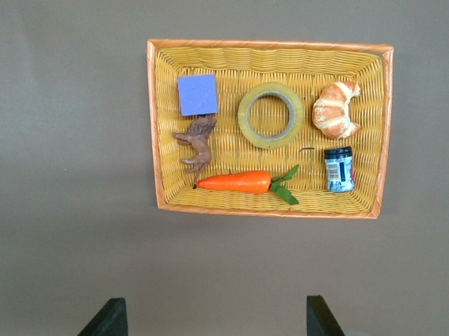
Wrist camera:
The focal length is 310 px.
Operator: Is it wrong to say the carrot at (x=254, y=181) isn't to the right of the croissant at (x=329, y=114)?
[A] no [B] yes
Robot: [A]
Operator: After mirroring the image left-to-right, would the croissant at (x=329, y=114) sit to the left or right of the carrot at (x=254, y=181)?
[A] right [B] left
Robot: [B]
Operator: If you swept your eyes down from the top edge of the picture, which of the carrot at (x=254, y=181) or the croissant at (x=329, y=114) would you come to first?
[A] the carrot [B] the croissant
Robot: [B]
